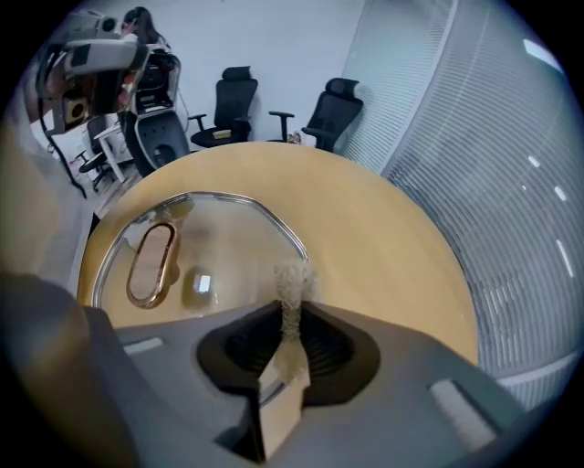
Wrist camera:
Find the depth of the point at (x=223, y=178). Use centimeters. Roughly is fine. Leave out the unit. 27
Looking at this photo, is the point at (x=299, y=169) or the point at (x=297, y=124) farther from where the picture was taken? point at (x=297, y=124)
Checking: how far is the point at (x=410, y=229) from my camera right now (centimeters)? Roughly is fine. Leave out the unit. 32
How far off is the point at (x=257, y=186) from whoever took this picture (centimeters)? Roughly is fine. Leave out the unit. 27
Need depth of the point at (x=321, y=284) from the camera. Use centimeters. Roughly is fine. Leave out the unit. 18
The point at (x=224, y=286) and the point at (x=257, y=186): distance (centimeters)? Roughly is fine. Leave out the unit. 20
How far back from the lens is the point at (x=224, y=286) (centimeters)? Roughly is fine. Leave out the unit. 15
